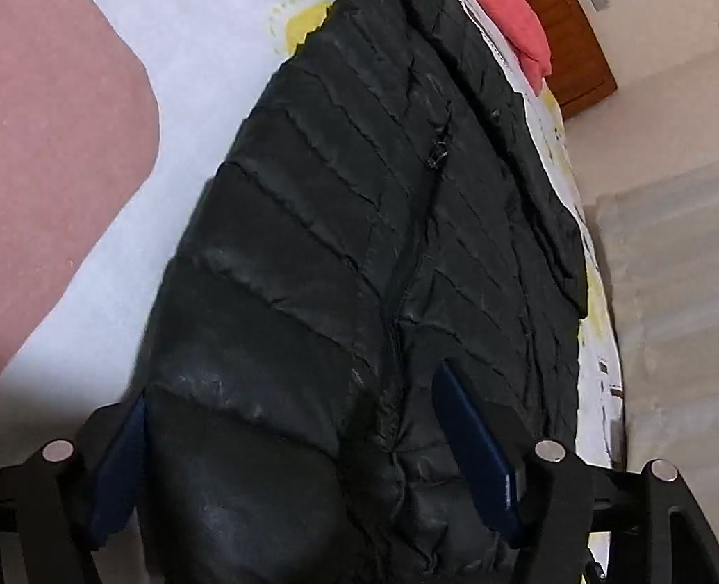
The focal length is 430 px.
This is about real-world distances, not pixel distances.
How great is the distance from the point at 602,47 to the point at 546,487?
2.145 m

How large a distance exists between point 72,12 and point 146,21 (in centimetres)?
3.1

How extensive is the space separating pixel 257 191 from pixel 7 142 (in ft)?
0.274

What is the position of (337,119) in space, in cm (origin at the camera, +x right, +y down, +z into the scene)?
(-0.9, -7.8, 18.6)

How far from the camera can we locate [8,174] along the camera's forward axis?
7.9cm

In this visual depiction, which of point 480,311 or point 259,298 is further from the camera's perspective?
point 480,311

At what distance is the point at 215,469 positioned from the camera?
3.78 inches

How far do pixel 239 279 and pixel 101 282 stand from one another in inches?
1.63

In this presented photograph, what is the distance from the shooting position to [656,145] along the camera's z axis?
1.269 metres

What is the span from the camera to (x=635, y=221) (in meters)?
1.104

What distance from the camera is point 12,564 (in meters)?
0.062

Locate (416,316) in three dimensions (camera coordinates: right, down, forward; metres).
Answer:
(0.026, 0.012, 0.198)

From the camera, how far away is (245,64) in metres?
0.161

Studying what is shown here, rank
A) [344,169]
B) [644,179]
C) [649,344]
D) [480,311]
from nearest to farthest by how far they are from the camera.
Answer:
[344,169]
[480,311]
[649,344]
[644,179]

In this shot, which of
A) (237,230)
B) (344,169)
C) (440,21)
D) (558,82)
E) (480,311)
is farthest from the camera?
(558,82)

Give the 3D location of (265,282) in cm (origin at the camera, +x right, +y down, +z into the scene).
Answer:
(-2.9, -0.3, 13.1)

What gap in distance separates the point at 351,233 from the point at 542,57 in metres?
1.416

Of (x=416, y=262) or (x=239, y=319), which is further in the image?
(x=416, y=262)

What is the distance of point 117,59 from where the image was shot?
0.111m

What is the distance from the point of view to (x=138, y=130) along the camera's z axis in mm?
115

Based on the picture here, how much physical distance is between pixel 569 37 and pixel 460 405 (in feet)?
6.573

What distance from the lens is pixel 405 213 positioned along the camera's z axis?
21.2cm

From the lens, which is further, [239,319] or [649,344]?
[649,344]
